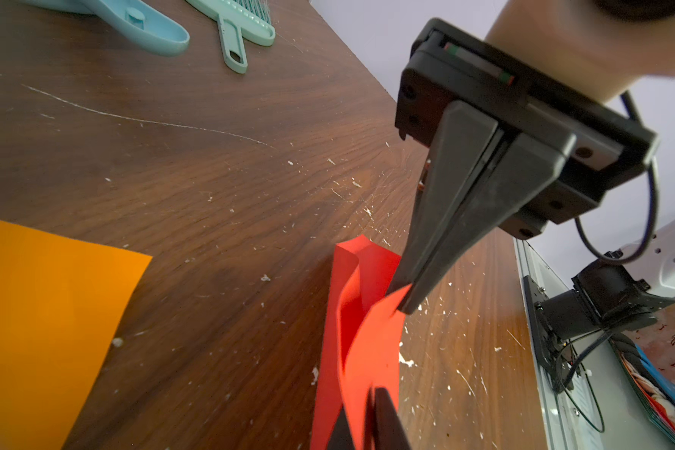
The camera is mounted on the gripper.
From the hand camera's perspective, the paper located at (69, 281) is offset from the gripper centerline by 2.7 cm up.
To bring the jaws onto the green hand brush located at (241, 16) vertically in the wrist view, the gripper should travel 18.0 cm up.
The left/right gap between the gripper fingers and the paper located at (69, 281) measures 12.7 cm to the left.
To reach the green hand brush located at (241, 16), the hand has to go left.
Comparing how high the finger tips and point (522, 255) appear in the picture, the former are lower.
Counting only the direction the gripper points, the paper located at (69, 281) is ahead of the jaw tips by 2.9 cm.
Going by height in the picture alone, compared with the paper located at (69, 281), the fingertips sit lower.
